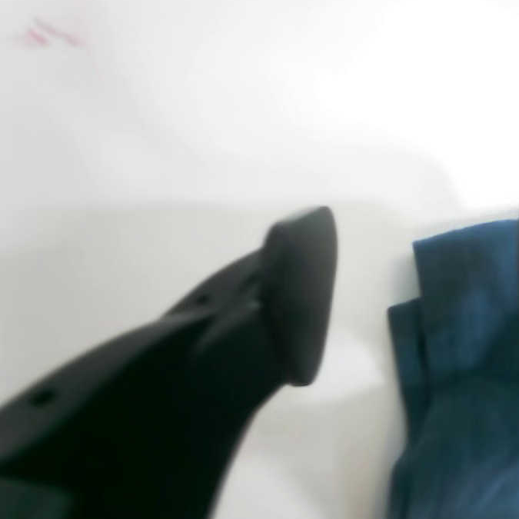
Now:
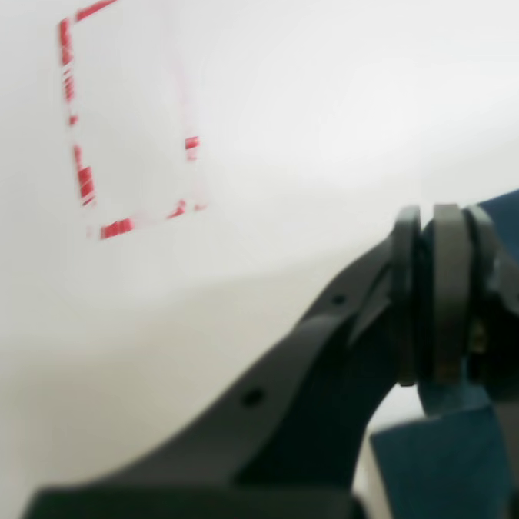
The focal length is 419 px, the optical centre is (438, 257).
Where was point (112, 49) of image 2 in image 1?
out of view
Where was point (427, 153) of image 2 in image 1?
[445, 60]
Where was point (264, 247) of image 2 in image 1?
[153, 124]
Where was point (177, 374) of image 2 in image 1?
out of view
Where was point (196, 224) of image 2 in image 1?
[32, 52]
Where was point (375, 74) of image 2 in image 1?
out of view
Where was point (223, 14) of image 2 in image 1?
out of view
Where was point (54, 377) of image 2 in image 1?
out of view
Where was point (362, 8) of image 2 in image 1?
out of view
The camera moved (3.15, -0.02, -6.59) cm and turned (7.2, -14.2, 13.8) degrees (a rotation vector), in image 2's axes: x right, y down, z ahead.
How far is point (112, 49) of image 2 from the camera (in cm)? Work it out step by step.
Same point in image 1: out of view, so can't triangulate
Depth ≈ 25.2 cm
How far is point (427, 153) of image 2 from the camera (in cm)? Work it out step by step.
Same point in image 1: (445, 60)
Lens distortion: small
With the camera's turn undone = (445, 60) rotated by (-7.2, 14.2, -13.8) degrees = (507, 109)
Parallax in x = 507 − 427 = 80 px
Pixels from centre = 507 − 438 = 69 px
Depth = (focal length × move right − pixels from centre × move ahead) ÷ parallax = (419 × 3.15 − 69 × (-6.59)) ÷ 80 = (1319.85 − (-454.71)) ÷ 80 = 1774.56 ÷ 80 = 22.2 cm
